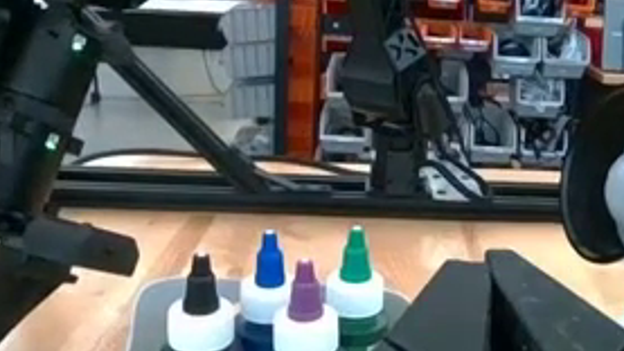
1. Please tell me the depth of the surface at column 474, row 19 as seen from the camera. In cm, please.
Estimated at 219.2 cm.
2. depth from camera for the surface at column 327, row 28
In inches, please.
I'd estimate 99.4 in.
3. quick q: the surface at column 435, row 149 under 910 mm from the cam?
yes
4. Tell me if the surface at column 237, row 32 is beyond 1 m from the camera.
yes
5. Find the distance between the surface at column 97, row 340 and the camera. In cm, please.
It's 49.5 cm away.
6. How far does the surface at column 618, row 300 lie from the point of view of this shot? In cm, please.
54.0 cm from the camera.
